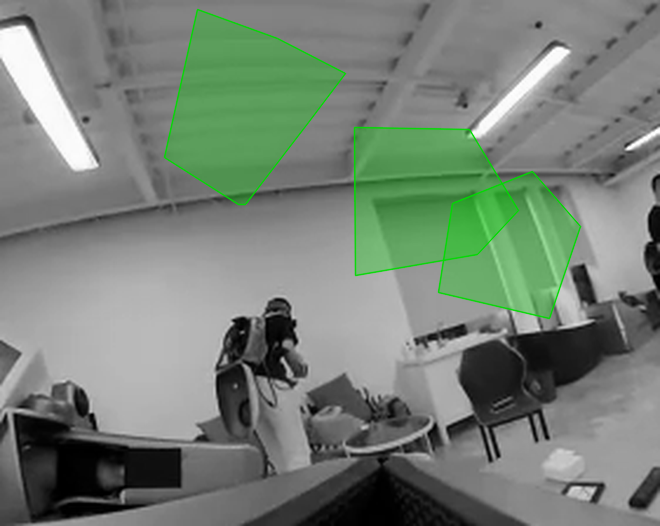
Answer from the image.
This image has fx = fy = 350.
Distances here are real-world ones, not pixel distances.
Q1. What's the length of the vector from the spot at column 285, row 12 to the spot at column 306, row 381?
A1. 2.77 meters.

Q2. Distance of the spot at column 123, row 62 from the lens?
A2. 1.87 meters.

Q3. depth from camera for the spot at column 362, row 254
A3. 3.57 meters.

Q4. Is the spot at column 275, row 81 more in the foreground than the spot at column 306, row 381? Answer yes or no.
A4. Yes.

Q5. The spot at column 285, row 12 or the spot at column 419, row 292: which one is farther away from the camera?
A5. The spot at column 419, row 292.

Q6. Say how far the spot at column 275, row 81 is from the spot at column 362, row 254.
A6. 1.85 meters.

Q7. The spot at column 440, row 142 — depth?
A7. 3.64 meters.

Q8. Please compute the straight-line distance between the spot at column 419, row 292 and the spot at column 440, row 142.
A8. 1.68 meters.

